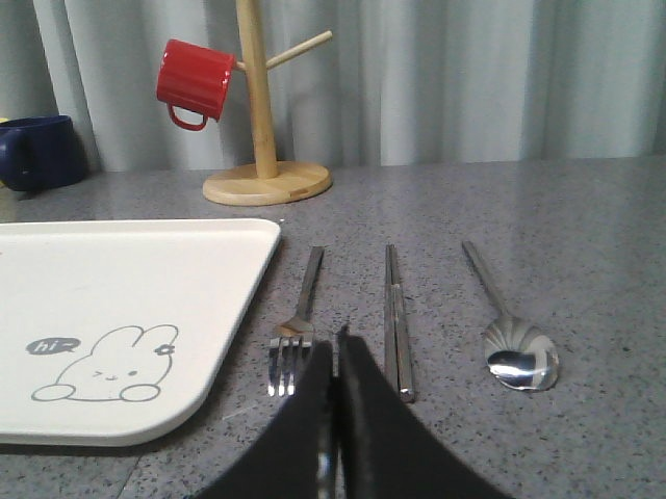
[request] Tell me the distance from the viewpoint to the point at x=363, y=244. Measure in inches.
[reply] about 17.0 inches
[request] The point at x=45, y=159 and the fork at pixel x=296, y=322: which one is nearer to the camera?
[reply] the fork at pixel x=296, y=322
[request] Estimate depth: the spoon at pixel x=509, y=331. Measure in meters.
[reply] about 0.297 meters
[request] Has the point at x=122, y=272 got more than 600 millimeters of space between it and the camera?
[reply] no
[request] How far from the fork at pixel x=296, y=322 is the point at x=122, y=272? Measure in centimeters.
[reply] about 17.9 centimeters
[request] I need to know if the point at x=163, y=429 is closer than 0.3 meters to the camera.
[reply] yes
